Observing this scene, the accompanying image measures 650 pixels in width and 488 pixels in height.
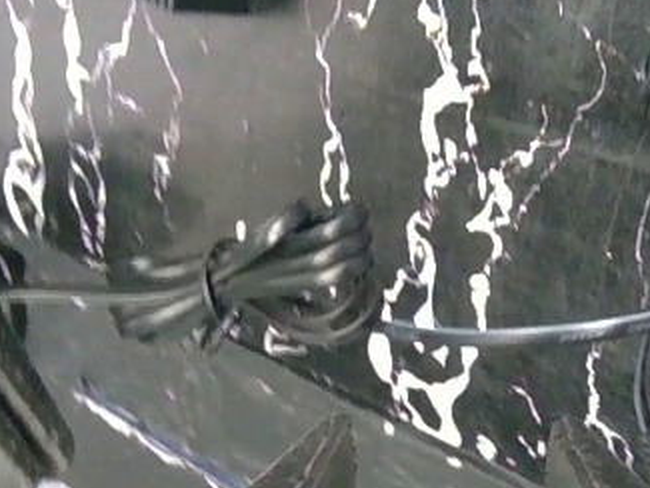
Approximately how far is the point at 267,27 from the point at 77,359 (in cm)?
19.5

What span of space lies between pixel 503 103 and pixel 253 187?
104 millimetres

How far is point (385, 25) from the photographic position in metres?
0.26

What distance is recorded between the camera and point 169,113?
0.33m

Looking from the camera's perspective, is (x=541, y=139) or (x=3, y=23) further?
(x=3, y=23)

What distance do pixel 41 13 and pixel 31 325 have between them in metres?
0.15

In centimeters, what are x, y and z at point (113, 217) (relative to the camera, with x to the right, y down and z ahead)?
(-8.3, -1.0, 36.5)

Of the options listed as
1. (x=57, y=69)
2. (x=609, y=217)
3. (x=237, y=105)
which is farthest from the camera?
(x=57, y=69)

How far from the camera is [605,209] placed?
0.733 feet

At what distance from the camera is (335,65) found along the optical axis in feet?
0.90

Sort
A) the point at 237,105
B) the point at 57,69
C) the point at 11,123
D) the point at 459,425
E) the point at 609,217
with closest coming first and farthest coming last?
the point at 609,217, the point at 459,425, the point at 237,105, the point at 57,69, the point at 11,123

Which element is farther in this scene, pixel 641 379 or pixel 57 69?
pixel 57 69

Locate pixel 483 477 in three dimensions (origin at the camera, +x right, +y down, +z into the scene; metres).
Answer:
(0.051, 0.075, 0.271)

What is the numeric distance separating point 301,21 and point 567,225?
107 mm

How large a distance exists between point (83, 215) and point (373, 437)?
160 millimetres

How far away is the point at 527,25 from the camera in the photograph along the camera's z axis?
0.23 metres

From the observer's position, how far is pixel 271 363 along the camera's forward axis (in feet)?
1.06

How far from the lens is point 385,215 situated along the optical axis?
0.27 m

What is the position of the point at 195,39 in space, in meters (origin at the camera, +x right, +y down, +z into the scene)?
(-0.042, -0.069, 0.312)

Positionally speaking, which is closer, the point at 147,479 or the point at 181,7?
the point at 181,7

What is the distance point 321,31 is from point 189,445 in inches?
7.29

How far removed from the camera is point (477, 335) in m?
0.26

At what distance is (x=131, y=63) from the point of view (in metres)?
0.34
